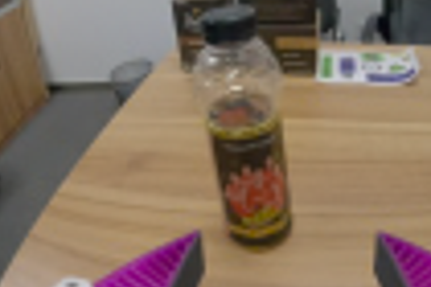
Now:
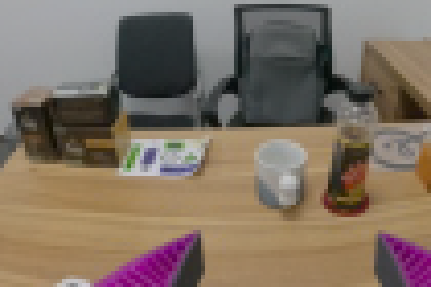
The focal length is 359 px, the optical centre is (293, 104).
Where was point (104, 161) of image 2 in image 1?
[298, 67]
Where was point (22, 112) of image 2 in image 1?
[188, 8]
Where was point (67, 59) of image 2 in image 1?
hidden
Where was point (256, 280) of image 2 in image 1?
out of view
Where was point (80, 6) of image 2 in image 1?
out of view
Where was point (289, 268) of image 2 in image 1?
out of view
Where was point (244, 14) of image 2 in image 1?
out of view
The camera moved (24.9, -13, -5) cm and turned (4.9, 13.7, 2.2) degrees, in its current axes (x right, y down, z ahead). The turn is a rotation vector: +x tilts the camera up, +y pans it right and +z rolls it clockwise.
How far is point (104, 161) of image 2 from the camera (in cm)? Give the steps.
Same point in image 1: (298, 67)
Lens distortion: too large to triangulate
Depth by eye ≈ 67.5 cm
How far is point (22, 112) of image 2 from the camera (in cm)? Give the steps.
Same point in image 1: (188, 8)
Lens distortion: too large to triangulate
Depth by eye ≈ 60.8 cm
